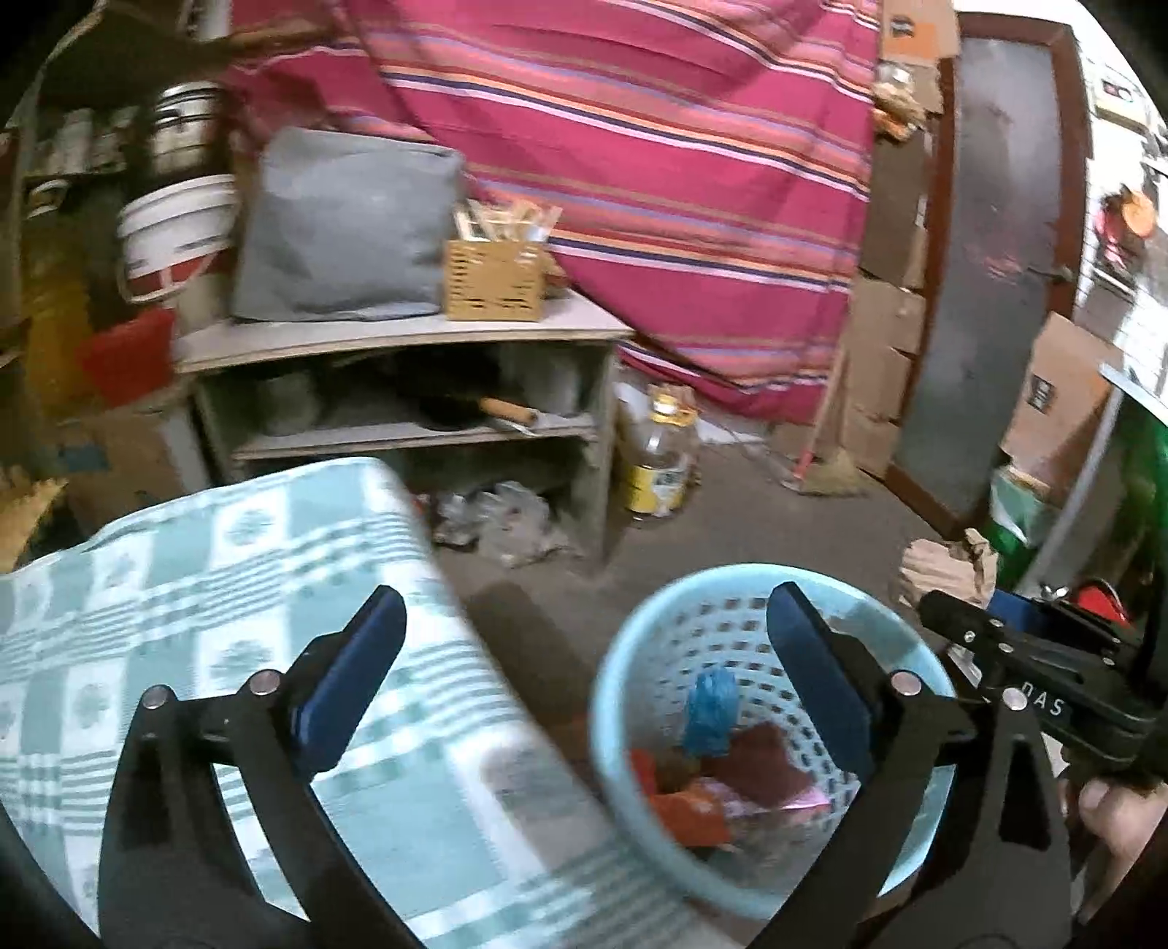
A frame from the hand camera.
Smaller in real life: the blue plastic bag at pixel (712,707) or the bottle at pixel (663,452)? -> blue plastic bag
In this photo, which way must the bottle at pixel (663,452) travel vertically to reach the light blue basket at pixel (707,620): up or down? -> down
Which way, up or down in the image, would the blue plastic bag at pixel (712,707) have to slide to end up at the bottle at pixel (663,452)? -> up
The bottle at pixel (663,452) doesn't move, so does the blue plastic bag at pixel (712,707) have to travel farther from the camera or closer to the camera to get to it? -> farther
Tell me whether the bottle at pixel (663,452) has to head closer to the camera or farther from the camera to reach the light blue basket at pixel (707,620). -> closer
